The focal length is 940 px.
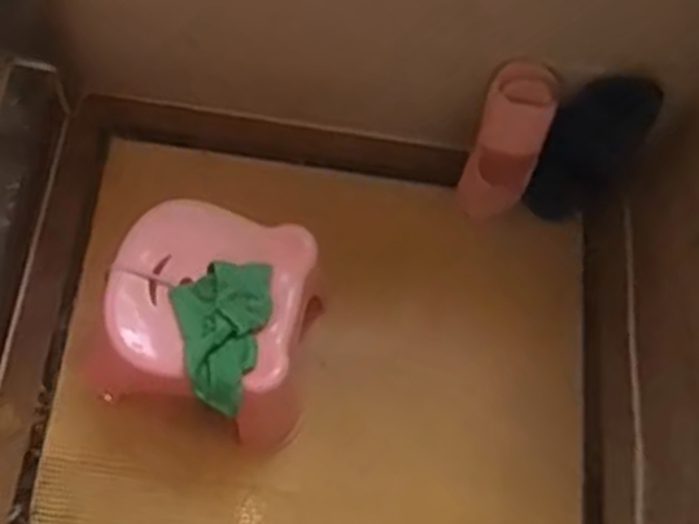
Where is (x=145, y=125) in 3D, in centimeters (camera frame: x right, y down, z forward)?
(-33.9, -22.7, 152.3)

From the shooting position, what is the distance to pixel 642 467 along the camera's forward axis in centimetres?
140.5

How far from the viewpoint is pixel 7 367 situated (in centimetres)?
136.2

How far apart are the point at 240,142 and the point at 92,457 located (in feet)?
1.846

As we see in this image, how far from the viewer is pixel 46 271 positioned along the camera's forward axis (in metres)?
1.437

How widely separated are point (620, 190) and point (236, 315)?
0.686m

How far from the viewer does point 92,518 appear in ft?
4.274

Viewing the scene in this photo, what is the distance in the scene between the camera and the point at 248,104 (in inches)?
60.99

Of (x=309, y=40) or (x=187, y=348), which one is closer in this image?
(x=187, y=348)

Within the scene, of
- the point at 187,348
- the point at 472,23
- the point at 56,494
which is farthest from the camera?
the point at 472,23

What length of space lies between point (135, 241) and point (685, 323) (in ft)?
2.514

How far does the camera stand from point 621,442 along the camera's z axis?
1.443 meters

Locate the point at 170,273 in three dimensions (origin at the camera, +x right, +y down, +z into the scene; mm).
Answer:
(-237, 14, 1218)

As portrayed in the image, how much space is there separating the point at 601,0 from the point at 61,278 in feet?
2.954

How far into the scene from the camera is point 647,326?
1441 mm

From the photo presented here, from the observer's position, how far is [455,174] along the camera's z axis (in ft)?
5.113

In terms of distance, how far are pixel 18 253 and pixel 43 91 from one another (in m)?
0.255

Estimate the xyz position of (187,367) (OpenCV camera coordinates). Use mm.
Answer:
(-204, 131, 1164)

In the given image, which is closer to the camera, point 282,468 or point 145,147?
point 282,468

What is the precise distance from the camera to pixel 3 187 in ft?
4.242

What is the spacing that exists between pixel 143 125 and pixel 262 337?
0.518 metres

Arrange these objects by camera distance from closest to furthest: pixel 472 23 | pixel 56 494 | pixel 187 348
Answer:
pixel 187 348 → pixel 56 494 → pixel 472 23

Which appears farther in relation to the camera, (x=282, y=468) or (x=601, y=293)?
(x=601, y=293)
